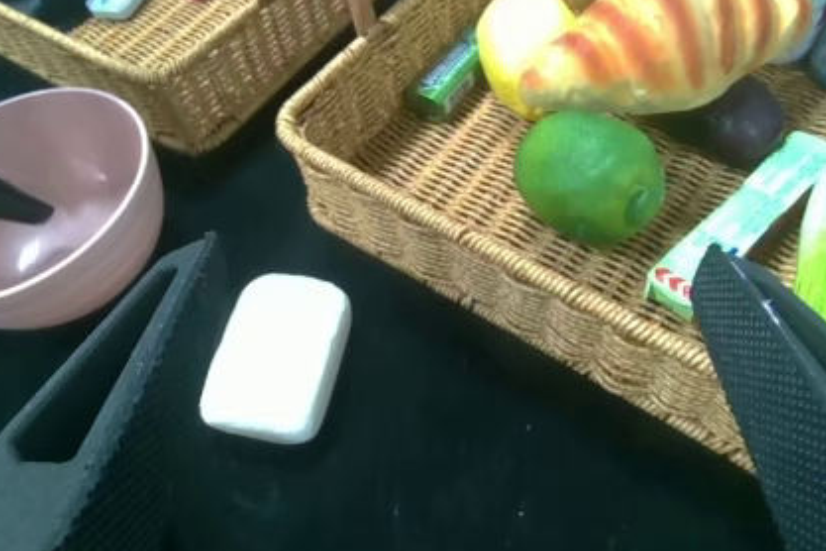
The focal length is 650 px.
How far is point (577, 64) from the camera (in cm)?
31.8
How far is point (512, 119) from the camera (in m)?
0.41
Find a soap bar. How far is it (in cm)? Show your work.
Pixel: (278, 359)
Edges: (254, 438), (300, 276)
Size in pixels = √((300 - 254)² + (438 - 276)²) = 168 px
Physical size ≈ 8.7 cm
Depth = focal length × physical size / size in pixels = 650 × 8.7 / 168 = 33.7 cm
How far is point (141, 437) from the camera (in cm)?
8.9
